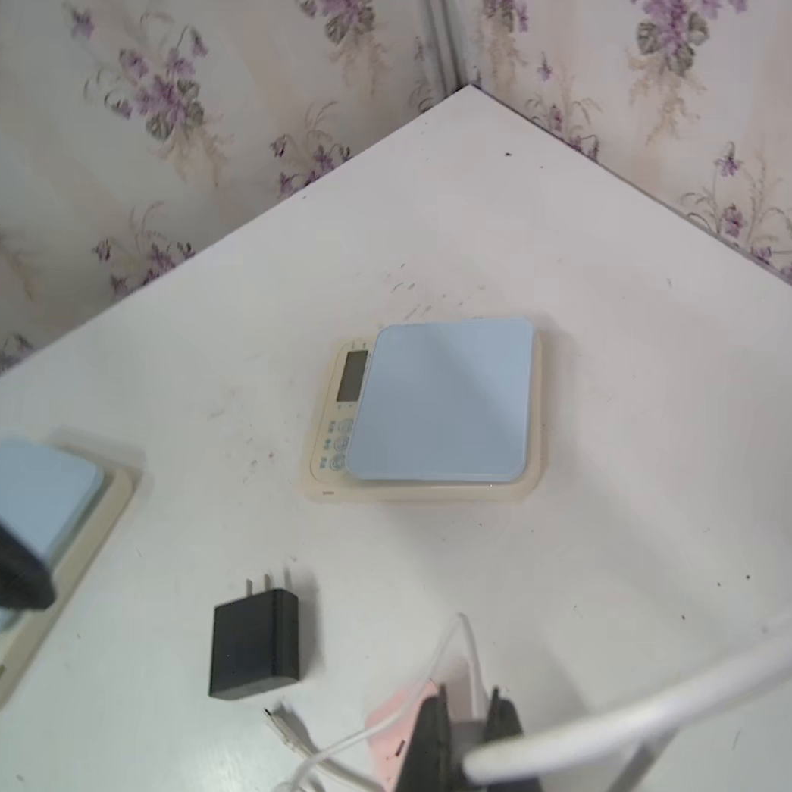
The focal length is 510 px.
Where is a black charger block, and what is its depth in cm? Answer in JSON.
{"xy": [257, 623], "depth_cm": 31.4}
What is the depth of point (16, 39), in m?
0.441
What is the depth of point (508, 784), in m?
0.073
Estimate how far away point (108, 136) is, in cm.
51.7
